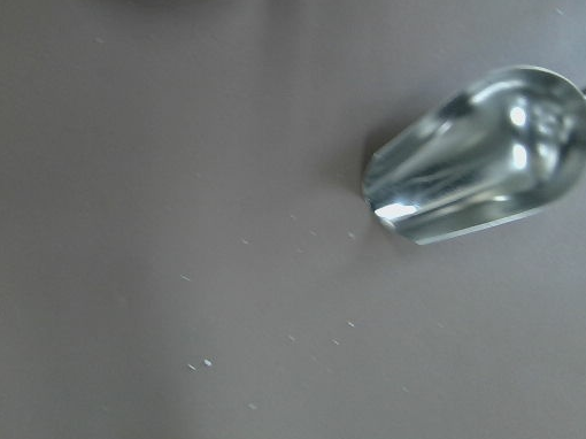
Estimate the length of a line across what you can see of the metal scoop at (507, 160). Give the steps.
Physical size ≈ 9.3 cm
Edge pixels: (464, 91), (539, 209)
Size in pixels = sqrt((539 - 464)^2 + (209 - 91)^2) = 140 px
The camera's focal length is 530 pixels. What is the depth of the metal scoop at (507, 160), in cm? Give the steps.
Distance = focal length * physical size / size in pixels = 530 * 9.3 / 140 = 35.2 cm
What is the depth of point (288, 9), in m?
0.38
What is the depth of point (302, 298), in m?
0.37
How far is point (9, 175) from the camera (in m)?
0.35
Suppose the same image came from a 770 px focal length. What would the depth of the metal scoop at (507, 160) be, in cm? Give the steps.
Distance = focal length * physical size / size in pixels = 770 * 9.3 / 140 = 51.2 cm
